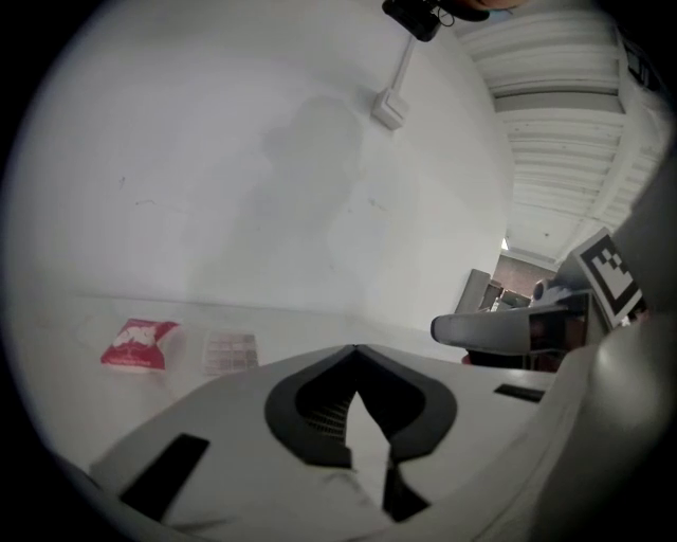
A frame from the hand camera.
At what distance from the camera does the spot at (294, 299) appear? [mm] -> 359 millimetres
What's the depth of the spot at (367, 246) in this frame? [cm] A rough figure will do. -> 43 centimetres
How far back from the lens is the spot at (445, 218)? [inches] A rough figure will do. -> 22 inches
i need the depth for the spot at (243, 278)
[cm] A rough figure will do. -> 29 centimetres
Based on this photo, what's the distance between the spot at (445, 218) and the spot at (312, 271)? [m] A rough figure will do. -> 0.56 metres
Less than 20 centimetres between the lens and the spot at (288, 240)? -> no
